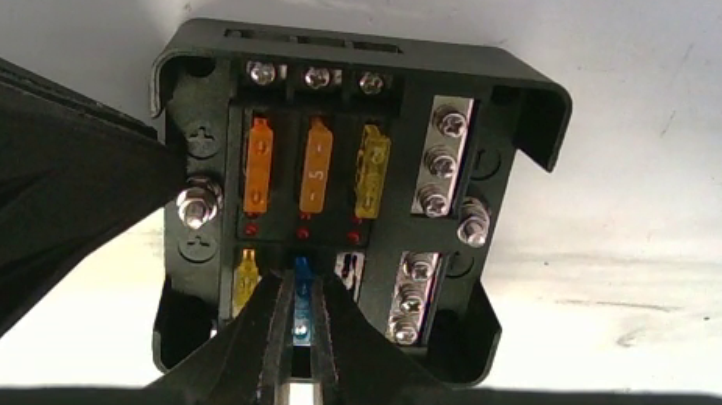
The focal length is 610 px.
1. How far apart sideways are the gripper tips and the small yellow fuse at (376, 145), and in what direction? Give it in cm.
right 2.0
2. How far is the small yellow fuse at (376, 145) in front of your fingers, counting only the gripper's forward direction? Give it in cm.
1.6
